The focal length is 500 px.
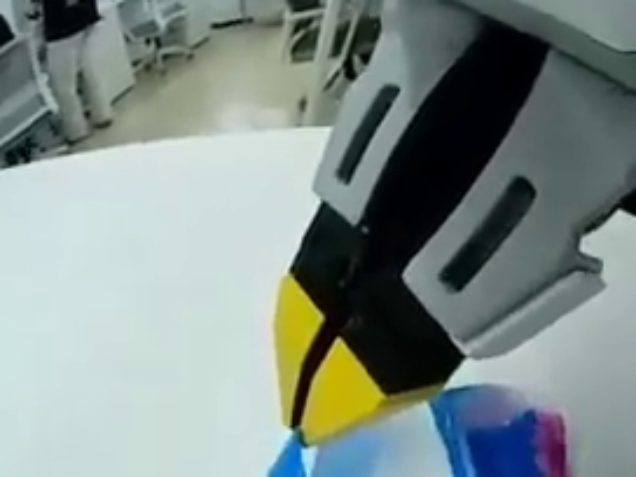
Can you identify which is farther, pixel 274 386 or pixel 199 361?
pixel 199 361

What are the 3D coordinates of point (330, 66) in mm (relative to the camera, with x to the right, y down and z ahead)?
(14, -690, 1936)

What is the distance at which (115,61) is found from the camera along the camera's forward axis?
343.2cm

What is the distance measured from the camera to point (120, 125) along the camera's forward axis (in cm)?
317.6

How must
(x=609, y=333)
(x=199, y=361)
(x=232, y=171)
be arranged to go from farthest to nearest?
(x=232, y=171) > (x=199, y=361) > (x=609, y=333)

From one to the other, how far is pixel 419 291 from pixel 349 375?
2.8cm

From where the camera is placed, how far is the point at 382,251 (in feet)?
0.376

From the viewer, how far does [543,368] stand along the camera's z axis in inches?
8.12

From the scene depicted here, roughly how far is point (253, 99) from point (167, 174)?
8.209 ft

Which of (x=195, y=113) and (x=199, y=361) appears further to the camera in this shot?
(x=195, y=113)

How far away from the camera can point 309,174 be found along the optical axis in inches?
15.37

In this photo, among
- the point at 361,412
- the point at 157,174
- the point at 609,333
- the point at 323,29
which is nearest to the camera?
the point at 361,412

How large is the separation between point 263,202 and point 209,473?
0.211 m

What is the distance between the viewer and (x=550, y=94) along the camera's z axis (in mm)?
74

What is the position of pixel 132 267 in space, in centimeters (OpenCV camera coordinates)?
(-14.2, 1.7, 35.4)

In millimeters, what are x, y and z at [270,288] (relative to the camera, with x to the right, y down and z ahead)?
(-29, 29, 295)

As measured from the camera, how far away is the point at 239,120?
2619mm

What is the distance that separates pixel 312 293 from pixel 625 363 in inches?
6.54

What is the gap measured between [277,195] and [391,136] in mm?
273

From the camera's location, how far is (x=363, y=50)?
2.070 meters

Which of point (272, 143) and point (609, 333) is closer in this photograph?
point (609, 333)

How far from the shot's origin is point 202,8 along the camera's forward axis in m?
4.391

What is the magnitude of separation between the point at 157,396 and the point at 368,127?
20.1 centimetres
